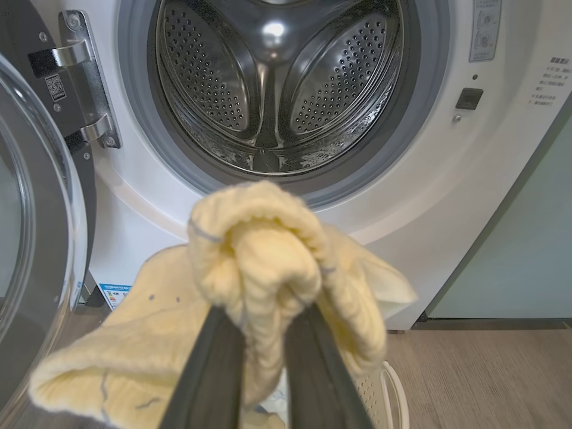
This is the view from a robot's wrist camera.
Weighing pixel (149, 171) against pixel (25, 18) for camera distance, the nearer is pixel (25, 18).
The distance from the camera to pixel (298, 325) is 7cm.
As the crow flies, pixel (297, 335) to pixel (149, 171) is 35cm.
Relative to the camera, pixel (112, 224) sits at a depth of 40cm.
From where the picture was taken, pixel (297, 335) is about 7cm away.
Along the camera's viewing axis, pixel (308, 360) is 6cm out.
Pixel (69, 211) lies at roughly 19cm from the camera.
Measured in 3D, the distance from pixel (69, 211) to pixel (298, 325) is 20cm.
